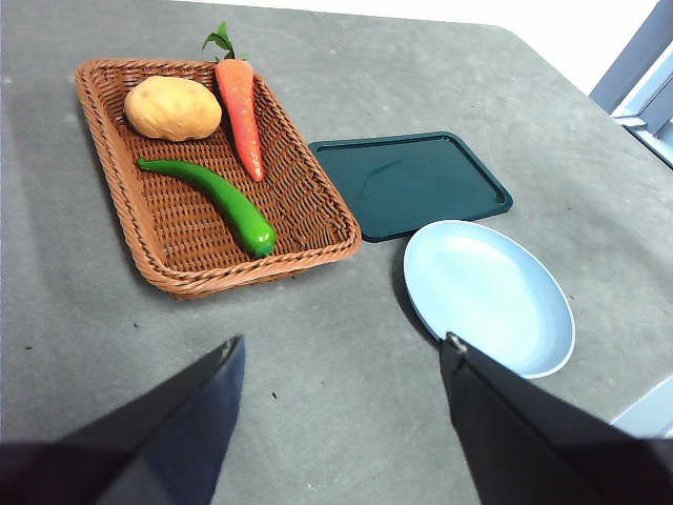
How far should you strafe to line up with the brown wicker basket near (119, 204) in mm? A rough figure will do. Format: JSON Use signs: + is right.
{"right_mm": -172}
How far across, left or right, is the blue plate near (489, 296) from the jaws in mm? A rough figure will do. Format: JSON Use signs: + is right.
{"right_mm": 162}
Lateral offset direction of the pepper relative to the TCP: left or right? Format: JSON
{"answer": "left"}
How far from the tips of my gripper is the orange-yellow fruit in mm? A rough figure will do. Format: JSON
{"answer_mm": 410}
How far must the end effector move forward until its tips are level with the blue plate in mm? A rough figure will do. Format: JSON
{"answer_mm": 369}
